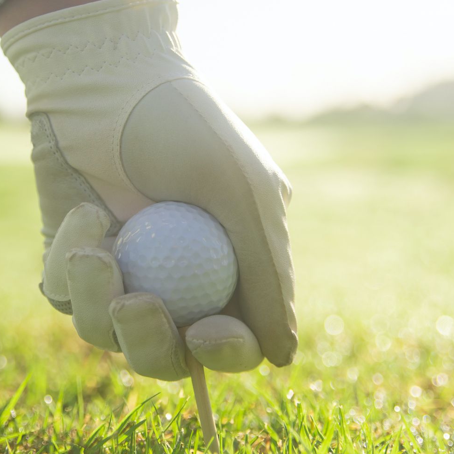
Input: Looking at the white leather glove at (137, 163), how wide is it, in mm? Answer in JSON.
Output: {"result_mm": 80}
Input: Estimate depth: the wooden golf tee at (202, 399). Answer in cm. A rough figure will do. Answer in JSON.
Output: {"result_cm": 29}
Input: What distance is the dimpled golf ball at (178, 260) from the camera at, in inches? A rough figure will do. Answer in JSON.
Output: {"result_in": 11}
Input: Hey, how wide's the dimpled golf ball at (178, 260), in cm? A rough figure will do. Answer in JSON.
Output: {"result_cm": 4}
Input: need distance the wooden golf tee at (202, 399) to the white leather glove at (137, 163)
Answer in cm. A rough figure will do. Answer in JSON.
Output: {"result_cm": 8}
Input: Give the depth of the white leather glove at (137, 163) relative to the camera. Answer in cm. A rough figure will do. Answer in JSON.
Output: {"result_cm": 31}
